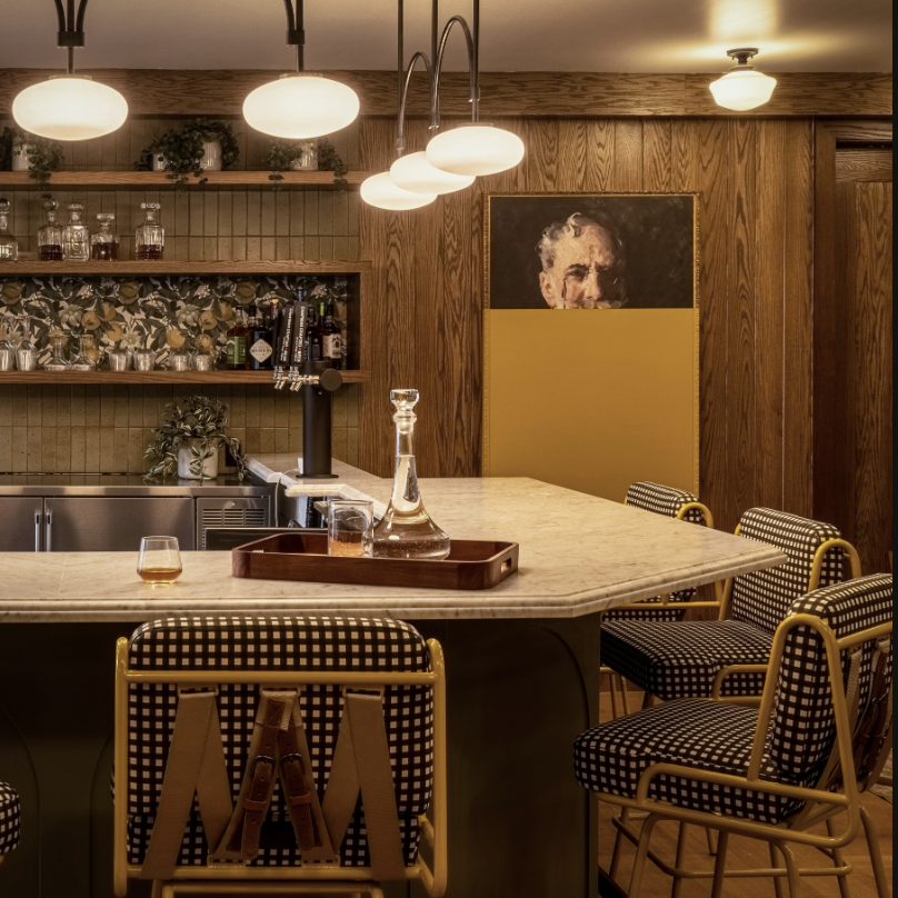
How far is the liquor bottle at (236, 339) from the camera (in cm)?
497.7
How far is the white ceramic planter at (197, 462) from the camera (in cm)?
483.2
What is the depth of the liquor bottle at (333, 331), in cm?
497.7
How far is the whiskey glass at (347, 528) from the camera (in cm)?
216.6
